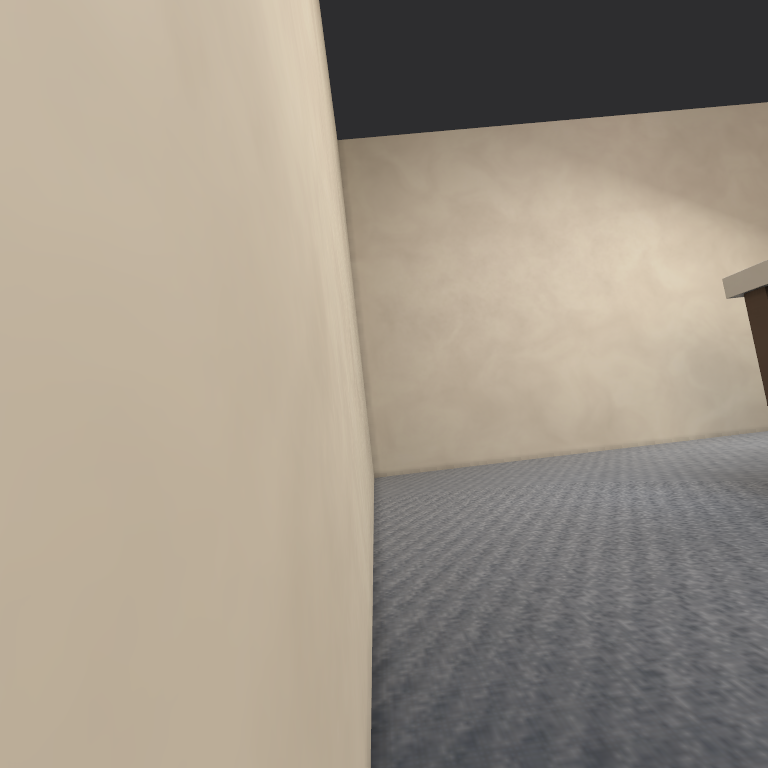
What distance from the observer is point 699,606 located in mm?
663

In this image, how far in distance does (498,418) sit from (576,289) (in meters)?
1.159

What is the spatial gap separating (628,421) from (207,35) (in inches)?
130.58

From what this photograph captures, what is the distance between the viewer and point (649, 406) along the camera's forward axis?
2.877 metres

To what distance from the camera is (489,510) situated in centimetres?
147.7

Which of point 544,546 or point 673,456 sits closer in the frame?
point 544,546

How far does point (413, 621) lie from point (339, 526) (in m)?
0.463

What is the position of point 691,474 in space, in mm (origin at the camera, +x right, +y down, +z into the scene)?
(1341, 395, 1702)

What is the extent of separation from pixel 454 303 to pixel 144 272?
295.8 cm

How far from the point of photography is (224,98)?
0.511 feet

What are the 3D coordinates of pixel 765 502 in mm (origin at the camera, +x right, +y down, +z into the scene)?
(1164, 361, 1190)

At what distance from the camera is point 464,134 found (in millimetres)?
3074

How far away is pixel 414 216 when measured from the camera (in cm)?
299.2

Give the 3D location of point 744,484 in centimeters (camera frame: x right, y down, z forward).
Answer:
(132.2, 36.8, 143.1)

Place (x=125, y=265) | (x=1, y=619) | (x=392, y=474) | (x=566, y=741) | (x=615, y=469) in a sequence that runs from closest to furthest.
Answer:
(x=1, y=619) < (x=125, y=265) < (x=566, y=741) < (x=615, y=469) < (x=392, y=474)

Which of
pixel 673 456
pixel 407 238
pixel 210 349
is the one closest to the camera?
pixel 210 349

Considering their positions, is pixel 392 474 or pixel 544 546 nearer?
pixel 544 546

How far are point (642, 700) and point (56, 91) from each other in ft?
2.292

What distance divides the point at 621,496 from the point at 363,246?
2.338 metres

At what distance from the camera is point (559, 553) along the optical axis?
971mm

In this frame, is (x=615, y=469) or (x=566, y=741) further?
(x=615, y=469)

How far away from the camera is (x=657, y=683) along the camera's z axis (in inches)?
19.61

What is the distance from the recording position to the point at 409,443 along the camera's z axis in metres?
2.807
